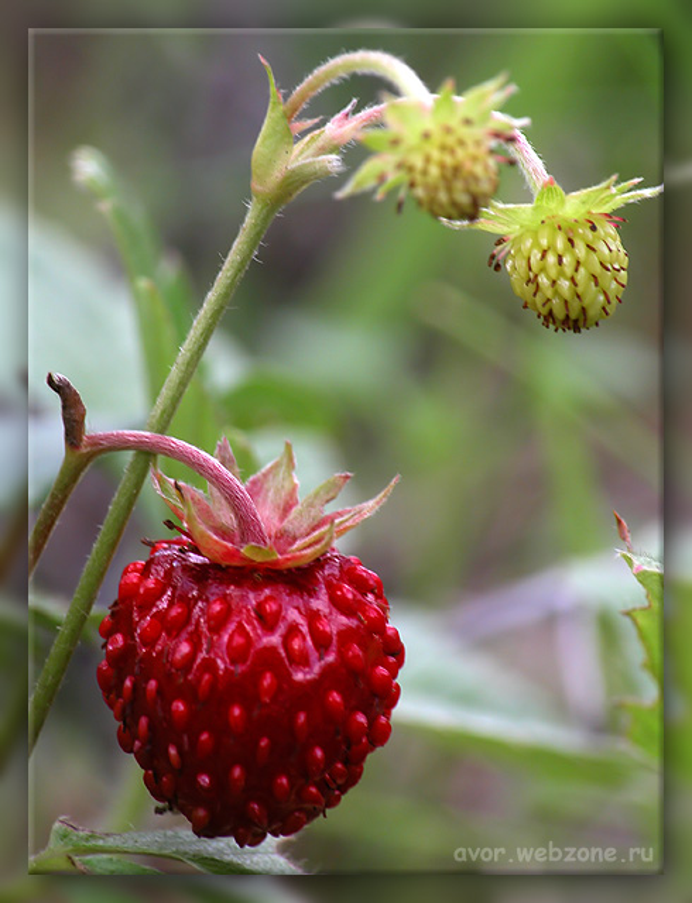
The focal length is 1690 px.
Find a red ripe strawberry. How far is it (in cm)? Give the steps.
Position in the image: (253, 659)
Edge pixels: (239, 843), (287, 445)
Size in pixels = √((287 - 239)² + (843 - 445)²) = 401 px
True size ≈ 1.9 cm
Distance from the camera = focal length · true size / size in pixels = 1690 · 1.9 / 401 = 8.0 cm
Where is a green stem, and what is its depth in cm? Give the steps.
Position in the image: (143, 460)
Edge pixels: (28, 744), (261, 202)
Size in pixels = √((261 - 28)² + (744 - 202)²) = 590 px
True size ≈ 2.8 cm
Distance from the camera = focal length · true size / size in pixels = 1690 · 2.8 / 590 = 8.0 cm
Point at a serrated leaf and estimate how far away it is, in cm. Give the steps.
Position in the image: (171, 850)
Edge pixels: (50, 838), (298, 869)
Size in pixels = √((298 - 50)² + (869 - 838)²) = 250 px
True size ≈ 1.2 cm
Distance from the camera = focal length · true size / size in pixels = 1690 · 1.2 / 250 = 8.1 cm
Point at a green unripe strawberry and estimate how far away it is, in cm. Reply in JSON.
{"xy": [565, 250], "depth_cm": 7.8}
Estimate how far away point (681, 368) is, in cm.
10.8
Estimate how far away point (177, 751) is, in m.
0.078
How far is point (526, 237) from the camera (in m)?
0.079
